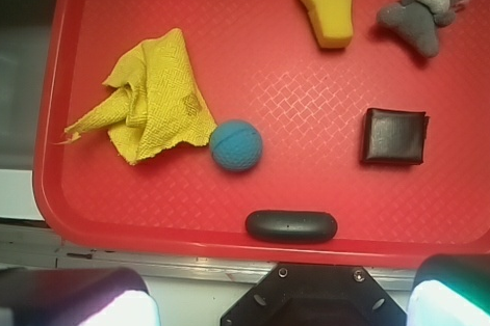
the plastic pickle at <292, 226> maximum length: 7.0cm
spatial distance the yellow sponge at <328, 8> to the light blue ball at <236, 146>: 13.9cm
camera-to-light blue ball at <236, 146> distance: 25.4cm
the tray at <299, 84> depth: 29.1cm
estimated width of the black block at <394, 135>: 4.7cm
